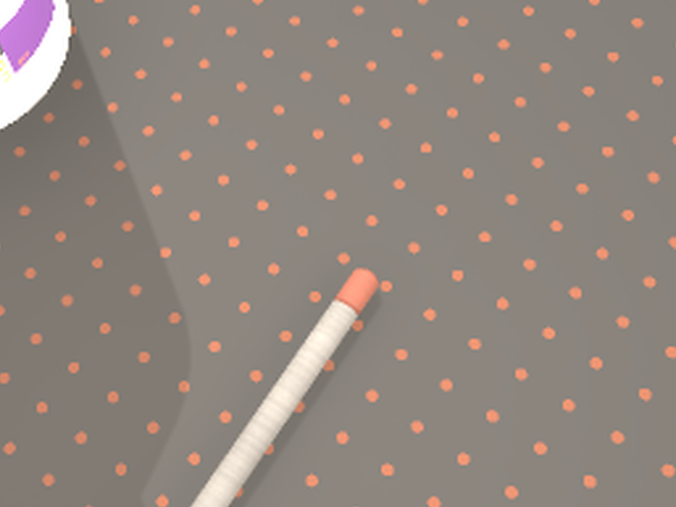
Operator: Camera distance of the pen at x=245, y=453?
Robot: 15.4 cm
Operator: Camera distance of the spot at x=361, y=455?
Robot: 16.5 cm
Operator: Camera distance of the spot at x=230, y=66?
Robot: 19.9 cm
